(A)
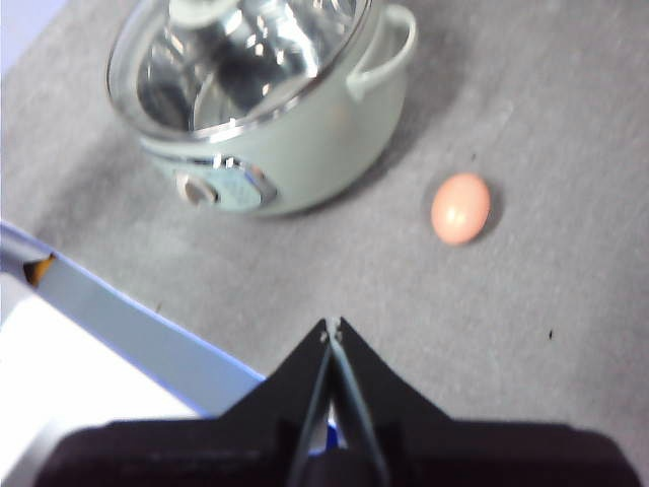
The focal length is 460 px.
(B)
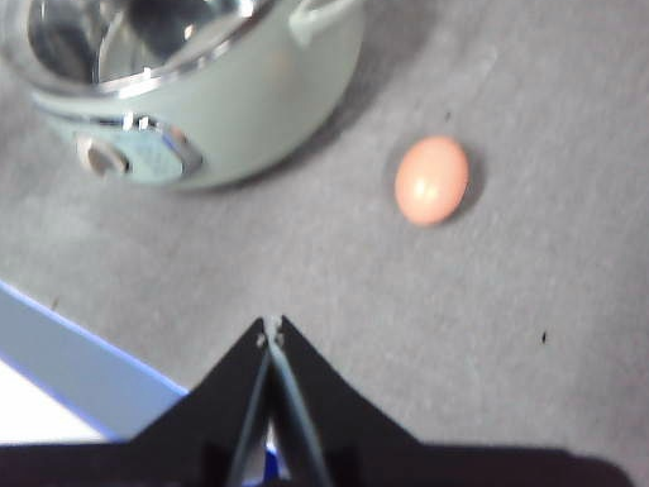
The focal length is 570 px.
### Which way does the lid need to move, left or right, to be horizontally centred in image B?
right

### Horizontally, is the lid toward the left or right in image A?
left

